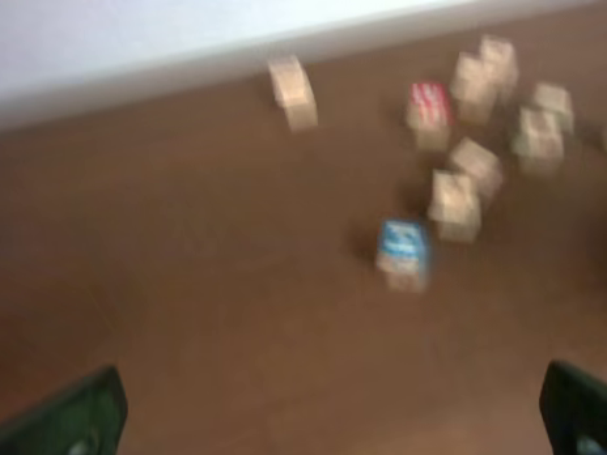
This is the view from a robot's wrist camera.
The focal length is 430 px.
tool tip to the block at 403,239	0.247 metres
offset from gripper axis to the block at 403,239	right 0.053 metres, then down 0.077 metres
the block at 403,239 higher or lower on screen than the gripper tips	higher
